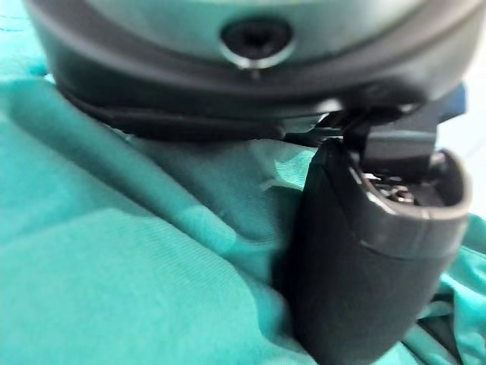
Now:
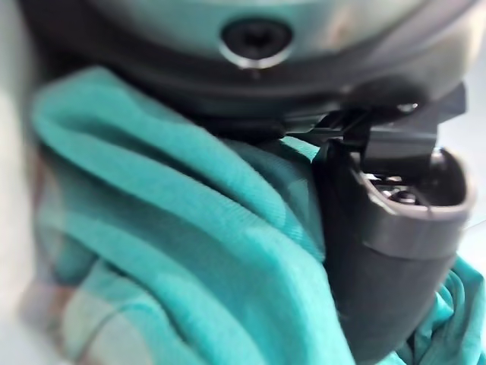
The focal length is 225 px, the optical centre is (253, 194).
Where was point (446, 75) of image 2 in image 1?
on the gripper
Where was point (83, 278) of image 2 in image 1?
out of view
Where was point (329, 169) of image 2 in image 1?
on the gripper
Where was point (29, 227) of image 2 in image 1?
out of view
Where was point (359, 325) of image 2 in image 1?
on the gripper
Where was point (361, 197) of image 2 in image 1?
on the gripper
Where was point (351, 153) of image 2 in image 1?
on the gripper
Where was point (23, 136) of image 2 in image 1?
out of view
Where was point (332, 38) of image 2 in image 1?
moved
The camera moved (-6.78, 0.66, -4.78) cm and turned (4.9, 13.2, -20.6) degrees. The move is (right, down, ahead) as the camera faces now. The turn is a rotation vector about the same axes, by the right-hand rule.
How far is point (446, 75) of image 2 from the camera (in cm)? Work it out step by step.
Same point in image 1: it moves with the camera, so can't triangulate
Estimated depth ≈ 4.7 cm
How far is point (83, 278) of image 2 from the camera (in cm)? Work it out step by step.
Same point in image 1: out of view, so can't triangulate
Estimated depth ≈ 5.2 cm
